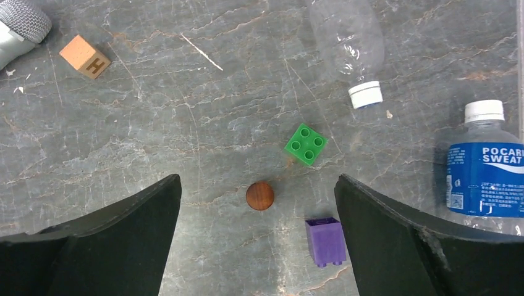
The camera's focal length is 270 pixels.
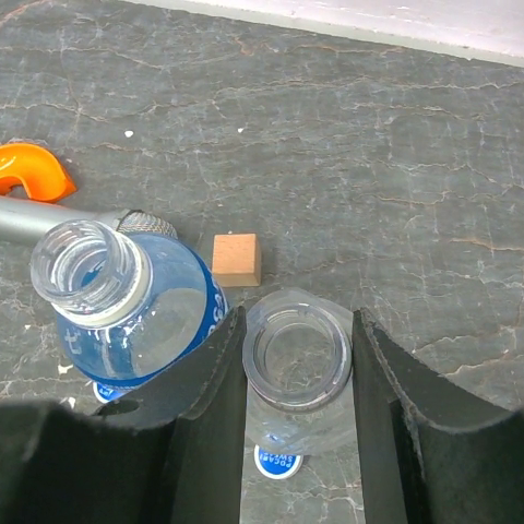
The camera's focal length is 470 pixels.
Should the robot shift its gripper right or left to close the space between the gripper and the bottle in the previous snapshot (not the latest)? Right.
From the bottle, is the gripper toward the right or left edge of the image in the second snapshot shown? Right.
